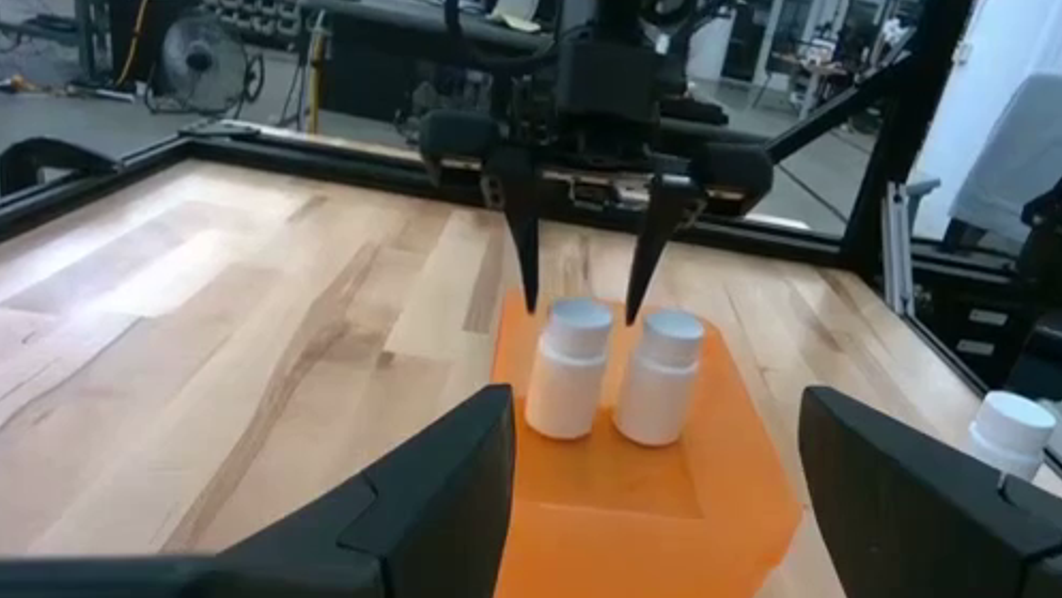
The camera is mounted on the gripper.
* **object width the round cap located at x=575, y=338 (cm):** 3.3
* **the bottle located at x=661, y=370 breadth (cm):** 3.9
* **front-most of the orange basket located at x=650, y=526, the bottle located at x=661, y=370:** orange basket
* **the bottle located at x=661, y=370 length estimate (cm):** 7.9
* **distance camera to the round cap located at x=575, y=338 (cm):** 36.9
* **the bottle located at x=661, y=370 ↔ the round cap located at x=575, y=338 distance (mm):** 55
